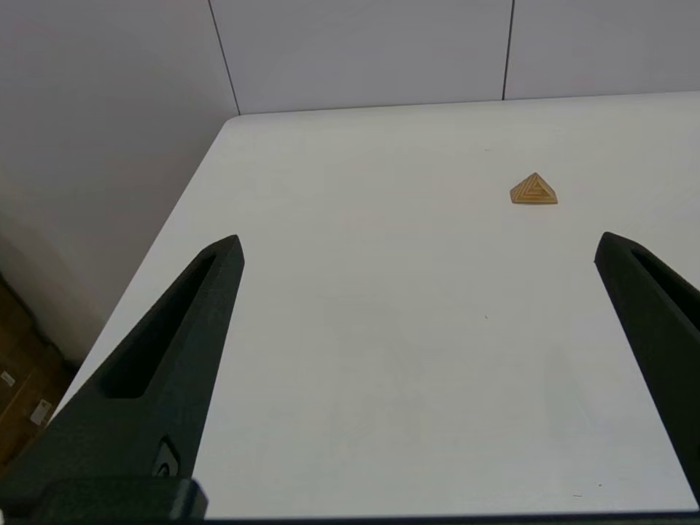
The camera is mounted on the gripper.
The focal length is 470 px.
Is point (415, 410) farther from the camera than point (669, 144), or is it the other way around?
point (669, 144)
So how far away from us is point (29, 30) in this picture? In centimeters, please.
67.4 centimetres
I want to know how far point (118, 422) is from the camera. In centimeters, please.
7.2 centimetres
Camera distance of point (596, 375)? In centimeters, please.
31.9 centimetres
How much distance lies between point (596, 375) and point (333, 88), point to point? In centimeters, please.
54.0 centimetres
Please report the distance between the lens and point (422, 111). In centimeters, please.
68.0 centimetres
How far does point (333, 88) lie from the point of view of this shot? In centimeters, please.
69.3 centimetres
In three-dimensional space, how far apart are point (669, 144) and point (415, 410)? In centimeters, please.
48.8 centimetres
